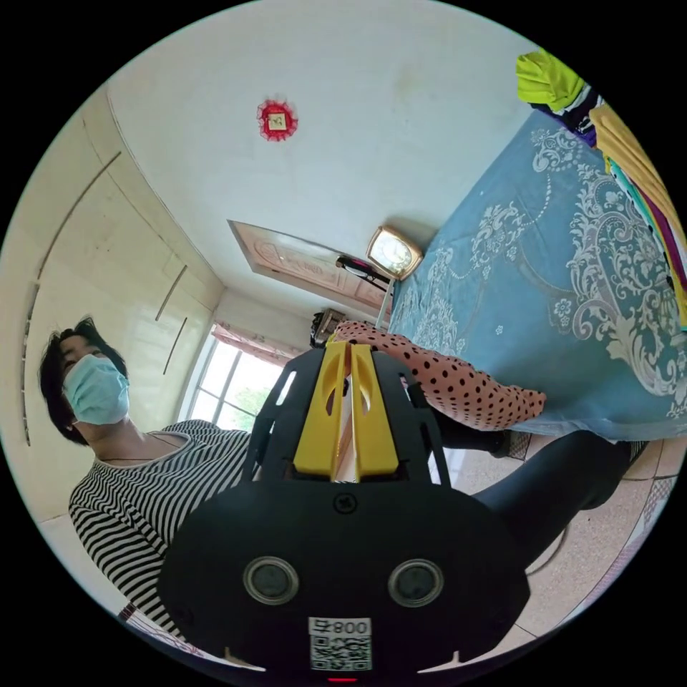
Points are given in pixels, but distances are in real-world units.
distance between the spot at pixel (294, 316) and the spot at pixel (222, 290): 1.80 meters
distance between the spot at pixel (302, 202) and the spot at pixel (171, 403): 4.61 meters
distance between the spot at pixel (194, 212) and the spot at pixel (327, 174): 1.88 meters
estimated depth of the spot at pixel (222, 290): 3.84 meters
the spot at pixel (327, 174) depth (from camera): 1.03 meters
farther-by the spot at pixel (171, 403) vs the spot at pixel (194, 212): 1.62 meters
